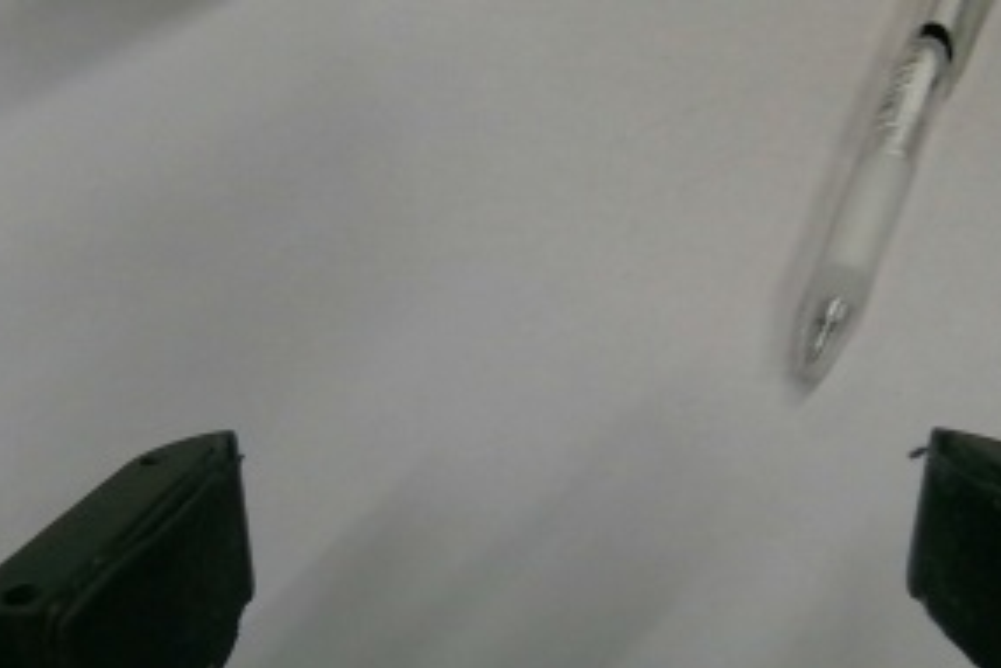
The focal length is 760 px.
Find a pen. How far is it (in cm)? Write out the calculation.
Position in the image: (936, 54)
Edge pixels: (854, 173), (905, 194)
Size in the image = √((905 - 854)² + (194 - 173)²) = 55 px
Physical size ≈ 1.1 cm
Depth = focal length · physical size / size in the image = 760 · 1.1 / 55 = 15.2 cm
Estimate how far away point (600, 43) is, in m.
0.175
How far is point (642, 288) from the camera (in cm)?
15.2
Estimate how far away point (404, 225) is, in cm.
15.4
